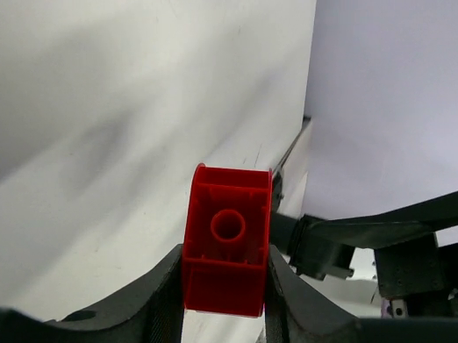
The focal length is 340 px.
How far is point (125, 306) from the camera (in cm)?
8.0
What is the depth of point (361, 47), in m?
0.573
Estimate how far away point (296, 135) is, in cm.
65.3
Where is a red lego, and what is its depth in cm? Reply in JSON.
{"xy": [227, 225], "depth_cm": 13.2}
